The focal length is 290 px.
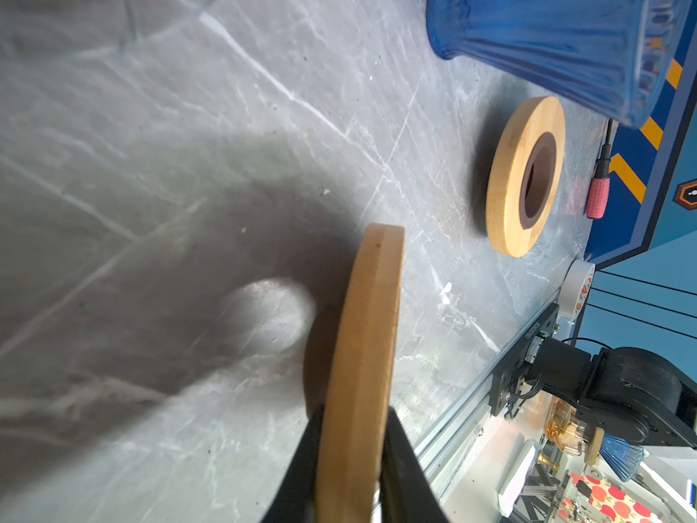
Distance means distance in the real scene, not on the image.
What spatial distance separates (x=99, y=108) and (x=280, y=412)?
0.119 meters

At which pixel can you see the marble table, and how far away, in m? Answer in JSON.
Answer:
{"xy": [127, 135], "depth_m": 0.074}

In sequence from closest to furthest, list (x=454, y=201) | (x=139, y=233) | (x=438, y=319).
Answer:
1. (x=139, y=233)
2. (x=454, y=201)
3. (x=438, y=319)

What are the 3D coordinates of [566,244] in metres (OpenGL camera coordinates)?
(0.318, 0.024, -0.419)

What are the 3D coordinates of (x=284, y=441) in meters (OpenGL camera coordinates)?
(-0.030, -0.079, -0.140)

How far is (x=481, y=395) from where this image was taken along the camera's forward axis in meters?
0.326

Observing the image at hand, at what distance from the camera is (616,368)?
313 millimetres

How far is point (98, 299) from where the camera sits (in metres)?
0.080

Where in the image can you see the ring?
(367, 339)

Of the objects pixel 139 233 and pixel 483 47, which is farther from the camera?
pixel 483 47

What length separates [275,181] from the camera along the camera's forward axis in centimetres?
10.3

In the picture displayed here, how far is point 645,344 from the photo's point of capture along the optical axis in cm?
54.9

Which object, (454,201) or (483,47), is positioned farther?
(454,201)

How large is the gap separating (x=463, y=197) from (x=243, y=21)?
15.3 cm

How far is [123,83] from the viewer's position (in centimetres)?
7.1

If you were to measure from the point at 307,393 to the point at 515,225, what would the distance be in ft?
0.531

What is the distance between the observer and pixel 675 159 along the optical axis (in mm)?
457

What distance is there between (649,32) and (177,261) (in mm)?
137

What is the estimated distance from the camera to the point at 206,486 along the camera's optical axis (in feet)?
0.386
